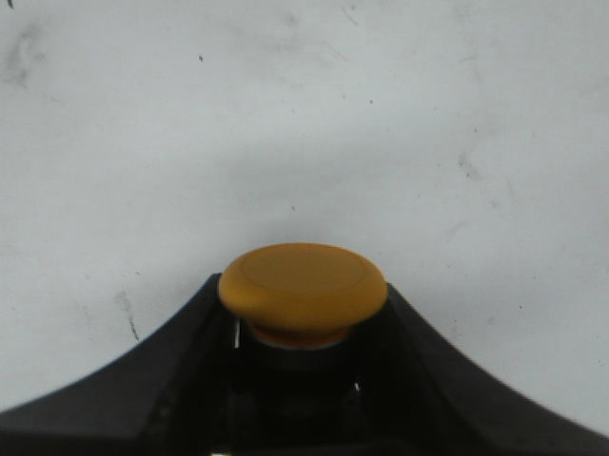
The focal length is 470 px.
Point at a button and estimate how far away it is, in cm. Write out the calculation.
Position in the image: (301, 294)
Edge pixels: (219, 295), (386, 295)
Apparent size = 386 - 219 = 167 px
Actual size ≈ 3.7 cm
Depth = focal length * actual size / apparent size = 470 * 3.7 / 167 = 10.4 cm
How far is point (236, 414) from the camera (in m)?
0.105
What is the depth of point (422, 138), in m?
0.240
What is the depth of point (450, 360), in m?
0.082
